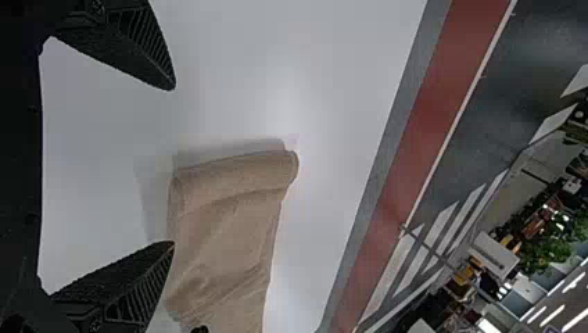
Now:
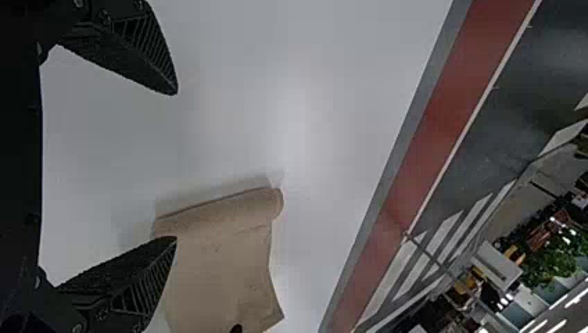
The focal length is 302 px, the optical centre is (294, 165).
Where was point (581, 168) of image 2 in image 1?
[570, 154]
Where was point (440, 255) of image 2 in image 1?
[438, 248]
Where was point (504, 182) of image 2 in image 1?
[496, 172]
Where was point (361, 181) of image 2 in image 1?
[355, 161]
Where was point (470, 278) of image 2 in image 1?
[469, 268]
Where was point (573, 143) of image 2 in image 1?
[561, 130]
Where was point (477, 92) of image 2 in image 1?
[466, 81]
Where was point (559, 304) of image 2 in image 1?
[557, 290]
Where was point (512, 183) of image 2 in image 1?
[504, 173]
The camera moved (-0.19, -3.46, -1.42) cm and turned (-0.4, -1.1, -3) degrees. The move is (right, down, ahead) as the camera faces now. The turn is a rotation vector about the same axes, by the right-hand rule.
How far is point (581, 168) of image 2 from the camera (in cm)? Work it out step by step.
Same point in image 1: (570, 154)
Lens distortion: small
Corrected for the turn = (570, 154) rotated by (0.4, 1.1, 3) degrees = (581, 167)
Parallax in y = 167 - 168 = -1 px, too small to triangulate
Depth: about 731.5 cm
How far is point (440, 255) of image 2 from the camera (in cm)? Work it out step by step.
Same point in image 1: (438, 248)
Lens distortion: small
Corrected for the turn = (438, 248) rotated by (0.4, 1.1, 3) degrees = (440, 254)
Parallax in y = 254 - 255 = -1 px, too small to triangulate
Depth: about 500.3 cm
